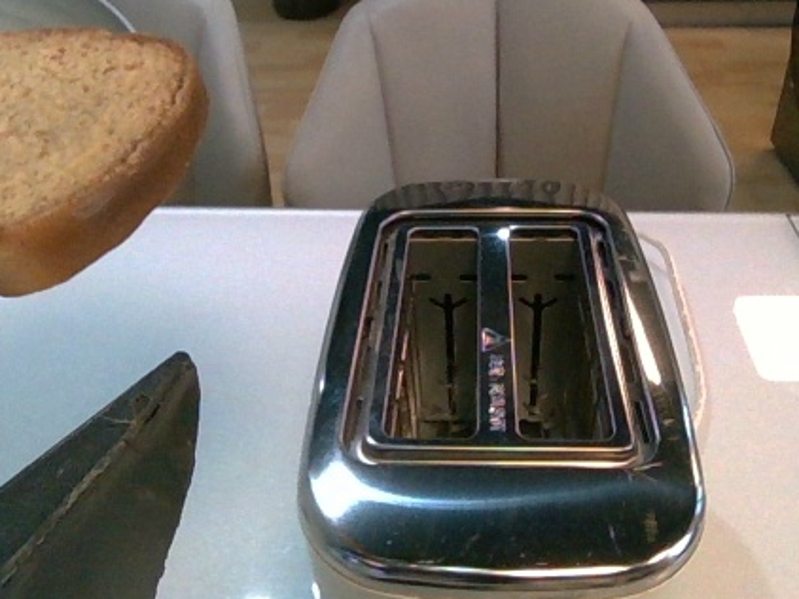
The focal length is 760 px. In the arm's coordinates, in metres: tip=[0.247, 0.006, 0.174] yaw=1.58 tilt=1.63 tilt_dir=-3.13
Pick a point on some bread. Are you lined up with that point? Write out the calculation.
Bread: pixel (4, 158)
Where the gripper would land if lowered vertically: below the image
Error right in the image: about -0.125 m
Error up in the image: about 0.102 m
Image right, in the arm's axes = (cos(yaw), sin(yaw)) = (cos(1.58), sin(1.58)) = (-0.009, 1.000)
Image up, in the arm's axes = (-sin(yaw), cos(yaw)) = (-1.000, -0.009)
Move = error right * image right + error up * image up = -0.125 * (-0.009, 1.000) + 0.102 * (-1.000, -0.009) = (-0.101, -0.126) m
Goal = tip + move = (0.247, 0.006) + (-0.101, -0.126) = (0.146, -0.120) m
Distance to move = sqrt((-0.101)^2 + (-0.126)^2) = 0.161 m
Lined up (within 0.02 m)? 0.161 >= 0.02, so no
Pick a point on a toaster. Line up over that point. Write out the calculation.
Toaster: pixel (502, 499)
Where the gripper would land if lowered vertically: below the image
Error right in the image: about 0.007 m
Error up in the image: about 0.115 m
Image right, in the arm's axes = (cos(yaw), sin(yaw)) = (cos(1.58), sin(1.58)) = (-0.009, 1.000)
Image up, in the arm's axes = (-sin(yaw), cos(yaw)) = (-1.000, -0.009)
Move = error right * image right + error up * image up = 0.007 * (-0.009, 1.000) + 0.115 * (-1.000, -0.009) = (-0.115, 0.006) m
Goal = tip + move = (0.247, 0.006) + (-0.115, 0.006) = (0.132, 0.012) m
Distance to move = sqrt((-0.115)^2 + 0.006^2) = 0.115 m
Already lined up (within 0.02 m)? 0.115 >= 0.02, so no
